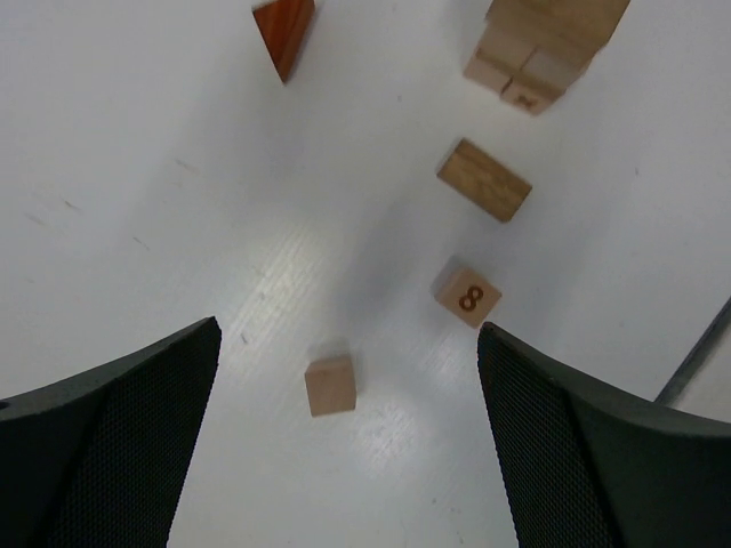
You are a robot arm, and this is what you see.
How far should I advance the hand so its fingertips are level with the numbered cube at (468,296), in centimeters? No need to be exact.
approx. 10 cm
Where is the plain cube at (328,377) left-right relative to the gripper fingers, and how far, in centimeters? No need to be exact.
left: 2 cm
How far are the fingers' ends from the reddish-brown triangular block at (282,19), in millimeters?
approx. 237 mm
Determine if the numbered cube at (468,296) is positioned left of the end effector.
no
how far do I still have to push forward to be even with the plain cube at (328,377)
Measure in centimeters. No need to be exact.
approx. 6 cm
